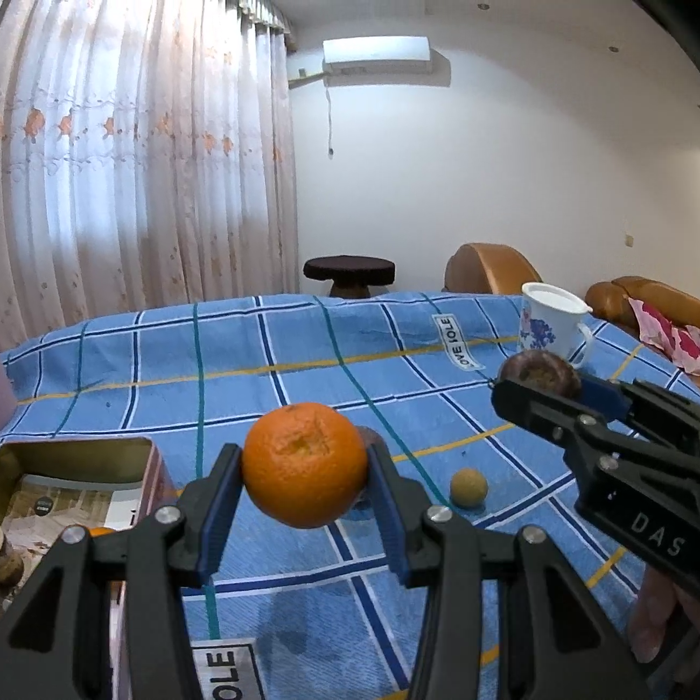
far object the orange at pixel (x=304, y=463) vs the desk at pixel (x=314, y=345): the desk
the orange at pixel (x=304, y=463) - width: 44 mm
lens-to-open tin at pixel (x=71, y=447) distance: 185 mm
